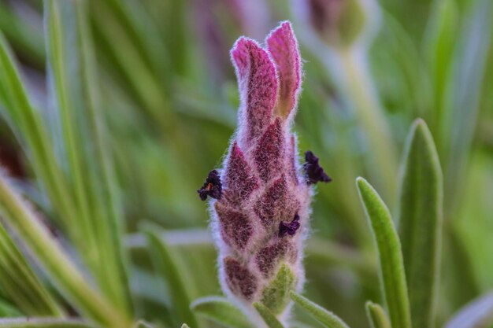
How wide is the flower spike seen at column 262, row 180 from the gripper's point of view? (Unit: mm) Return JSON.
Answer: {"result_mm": 13}
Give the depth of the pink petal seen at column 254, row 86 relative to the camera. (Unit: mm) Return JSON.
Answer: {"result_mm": 108}
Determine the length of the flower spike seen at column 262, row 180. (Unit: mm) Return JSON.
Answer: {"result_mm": 30}
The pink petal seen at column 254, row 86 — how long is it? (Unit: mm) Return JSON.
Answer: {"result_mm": 10}
